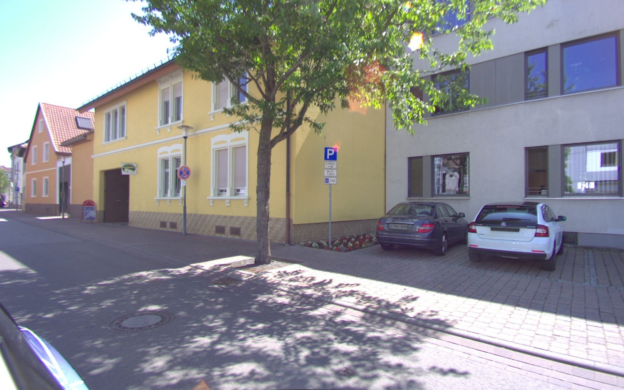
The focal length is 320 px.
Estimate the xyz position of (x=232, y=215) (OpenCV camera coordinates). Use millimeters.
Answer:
(-2787, 784, 12103)

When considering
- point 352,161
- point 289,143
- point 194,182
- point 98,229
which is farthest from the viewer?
point 98,229

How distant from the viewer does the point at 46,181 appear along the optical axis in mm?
29743

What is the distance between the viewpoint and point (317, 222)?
437 inches

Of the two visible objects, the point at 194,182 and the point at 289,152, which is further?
the point at 194,182

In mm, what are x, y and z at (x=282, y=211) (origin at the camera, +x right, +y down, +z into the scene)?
(-799, 556, 10474)

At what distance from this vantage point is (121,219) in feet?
71.1

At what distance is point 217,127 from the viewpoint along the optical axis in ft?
41.7

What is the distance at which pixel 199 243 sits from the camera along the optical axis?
10577mm

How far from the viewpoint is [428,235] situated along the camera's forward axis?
26.5 feet

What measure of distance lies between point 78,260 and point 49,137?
91.2 ft

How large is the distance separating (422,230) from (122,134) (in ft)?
59.1

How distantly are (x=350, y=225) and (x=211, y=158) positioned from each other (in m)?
6.15

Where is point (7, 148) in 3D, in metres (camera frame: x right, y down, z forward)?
(-48.34, -7.23, 52.40)

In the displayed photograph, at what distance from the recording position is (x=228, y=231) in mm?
12214

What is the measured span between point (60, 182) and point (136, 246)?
76.5 ft

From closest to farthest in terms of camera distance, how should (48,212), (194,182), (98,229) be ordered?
(194,182) < (98,229) < (48,212)

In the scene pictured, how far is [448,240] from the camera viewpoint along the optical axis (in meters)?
8.91

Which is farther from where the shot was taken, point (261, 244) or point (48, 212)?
point (48, 212)

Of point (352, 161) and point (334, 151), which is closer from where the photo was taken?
point (334, 151)

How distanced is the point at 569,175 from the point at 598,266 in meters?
4.62

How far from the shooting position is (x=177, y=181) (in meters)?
15.3

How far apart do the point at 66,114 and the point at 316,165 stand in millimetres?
31620
